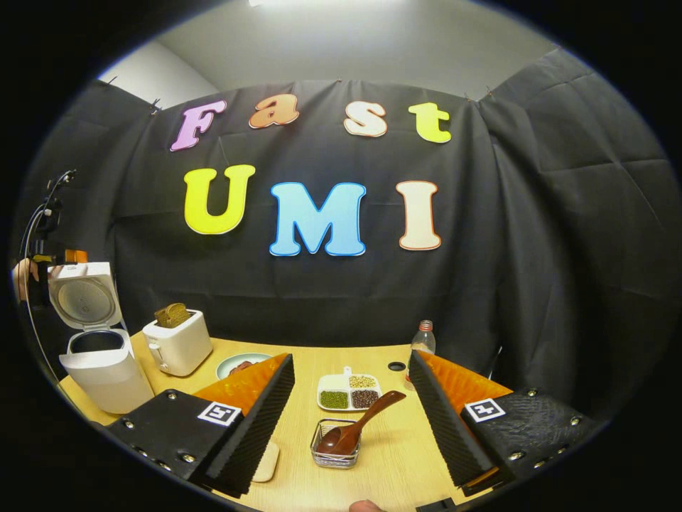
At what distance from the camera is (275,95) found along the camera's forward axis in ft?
2.64

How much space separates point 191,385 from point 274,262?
55.1 centimetres

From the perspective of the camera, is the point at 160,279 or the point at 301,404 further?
the point at 160,279

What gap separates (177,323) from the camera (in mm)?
486

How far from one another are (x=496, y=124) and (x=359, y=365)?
1321 millimetres

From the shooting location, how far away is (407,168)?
815mm

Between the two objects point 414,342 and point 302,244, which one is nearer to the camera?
point 414,342

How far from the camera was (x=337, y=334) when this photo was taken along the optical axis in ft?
2.65

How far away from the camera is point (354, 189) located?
0.81 meters

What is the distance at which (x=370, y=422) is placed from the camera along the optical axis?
0.34 meters

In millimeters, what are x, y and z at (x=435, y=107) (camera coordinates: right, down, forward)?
(455, -831, 826)

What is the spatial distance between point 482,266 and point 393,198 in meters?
0.44

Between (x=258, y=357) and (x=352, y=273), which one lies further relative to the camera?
(x=352, y=273)

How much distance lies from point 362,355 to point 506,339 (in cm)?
51.6

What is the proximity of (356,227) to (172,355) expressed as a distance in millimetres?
745

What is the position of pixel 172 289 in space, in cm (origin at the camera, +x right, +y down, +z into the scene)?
(-72.7, 15.9, 77.7)

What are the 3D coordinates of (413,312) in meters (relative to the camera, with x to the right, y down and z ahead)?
(0.274, 0.241, 0.810)

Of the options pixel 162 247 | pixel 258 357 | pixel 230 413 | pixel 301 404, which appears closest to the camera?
pixel 230 413

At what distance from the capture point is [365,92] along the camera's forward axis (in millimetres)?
827

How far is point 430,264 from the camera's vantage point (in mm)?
807

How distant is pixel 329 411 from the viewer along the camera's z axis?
38.9 centimetres

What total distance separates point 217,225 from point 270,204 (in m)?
0.23

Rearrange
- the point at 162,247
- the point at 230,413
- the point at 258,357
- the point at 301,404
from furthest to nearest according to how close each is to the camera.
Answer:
1. the point at 162,247
2. the point at 258,357
3. the point at 301,404
4. the point at 230,413
